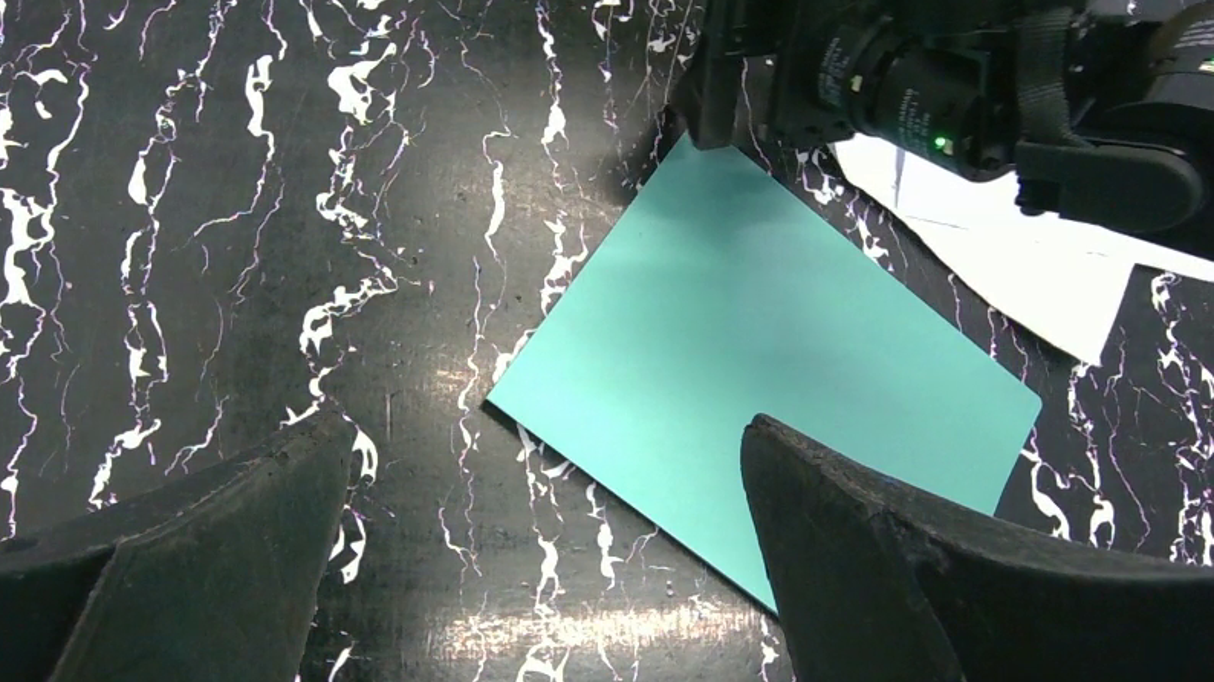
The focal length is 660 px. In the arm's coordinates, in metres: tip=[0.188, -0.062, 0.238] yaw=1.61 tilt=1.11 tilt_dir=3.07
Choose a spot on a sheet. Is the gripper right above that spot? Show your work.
Sheet: pixel (730, 318)
Going straight down, the gripper lands at: (459, 469)
Gap right in the image: about 0.165 m
Gap up in the image: about 0.094 m
Image right, in the arm's axes = (cos(yaw), sin(yaw)) = (cos(1.61), sin(1.61)) = (-0.039, 0.999)
Image up, in the arm's axes = (-sin(yaw), cos(yaw)) = (-0.999, -0.039)
Move = gap right * image right + gap up * image up = 0.165 * (-0.039, 0.999) + 0.094 * (-0.999, -0.039) = (-0.100, 0.161) m
New position = tip + move = (0.188, -0.062) + (-0.100, 0.161) = (0.088, 0.099) m
Distance to move = sqrt((-0.100)^2 + 0.161^2) = 0.190 m
Lined up (within 0.02 m)? 0.190 >= 0.02, so no
